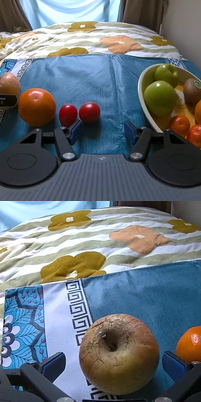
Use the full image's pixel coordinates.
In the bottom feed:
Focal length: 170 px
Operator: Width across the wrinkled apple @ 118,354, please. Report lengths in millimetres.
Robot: Around 70 mm
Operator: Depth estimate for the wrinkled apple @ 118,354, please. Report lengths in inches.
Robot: Around 5.0 in
